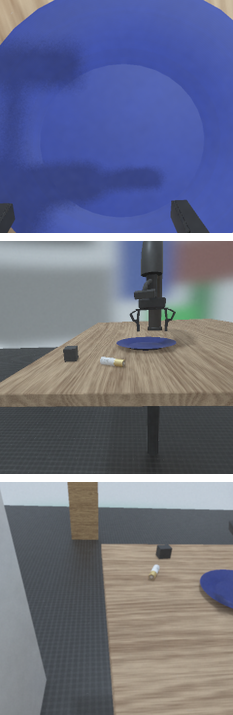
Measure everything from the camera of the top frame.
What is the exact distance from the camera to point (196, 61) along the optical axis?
0.163 m

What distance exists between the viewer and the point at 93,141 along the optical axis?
0.593 feet

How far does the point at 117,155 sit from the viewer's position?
0.604ft

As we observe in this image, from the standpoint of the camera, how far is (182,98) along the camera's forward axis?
17.5 centimetres

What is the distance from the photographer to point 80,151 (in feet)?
0.597

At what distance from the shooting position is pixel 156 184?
0.629 ft

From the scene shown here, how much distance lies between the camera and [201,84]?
170mm

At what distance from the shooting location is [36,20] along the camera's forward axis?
14.6 centimetres

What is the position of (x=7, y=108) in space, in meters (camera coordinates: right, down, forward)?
(-0.081, -0.006, 0.163)

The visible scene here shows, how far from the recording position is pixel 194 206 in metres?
0.192

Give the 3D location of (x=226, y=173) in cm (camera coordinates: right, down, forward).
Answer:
(8.6, 4.5, 18.4)

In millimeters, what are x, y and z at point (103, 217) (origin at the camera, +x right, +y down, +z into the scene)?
(-12, 89, 197)
